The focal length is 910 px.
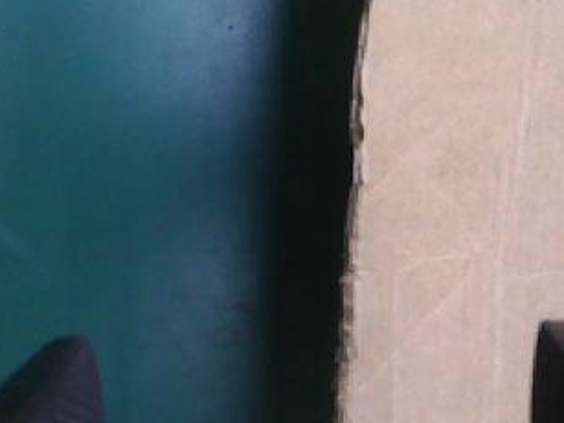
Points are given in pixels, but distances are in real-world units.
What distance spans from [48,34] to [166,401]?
0.087 meters

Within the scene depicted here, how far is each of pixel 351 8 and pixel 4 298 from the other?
0.325ft

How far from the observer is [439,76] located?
204 mm

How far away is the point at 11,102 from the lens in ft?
0.627

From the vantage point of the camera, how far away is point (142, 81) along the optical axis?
19.6 centimetres

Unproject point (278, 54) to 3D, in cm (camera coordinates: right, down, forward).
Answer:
(-0.1, -3.5, 20.0)

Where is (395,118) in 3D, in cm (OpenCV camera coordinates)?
(2.6, -2.1, 20.4)

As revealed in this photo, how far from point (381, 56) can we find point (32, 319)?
9.6 cm

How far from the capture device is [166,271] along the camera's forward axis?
0.206 metres

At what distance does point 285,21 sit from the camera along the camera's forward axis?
19.8 cm

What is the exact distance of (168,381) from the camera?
0.211 meters

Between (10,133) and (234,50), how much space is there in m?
0.051

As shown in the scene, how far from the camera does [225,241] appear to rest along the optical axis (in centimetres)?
20.7

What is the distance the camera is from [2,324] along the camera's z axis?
20.1cm

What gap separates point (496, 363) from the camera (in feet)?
0.738

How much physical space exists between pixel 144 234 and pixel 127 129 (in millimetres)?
24

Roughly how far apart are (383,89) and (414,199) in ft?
0.089

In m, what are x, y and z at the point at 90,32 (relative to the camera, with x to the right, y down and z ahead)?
(-0.040, -0.038, 0.191)
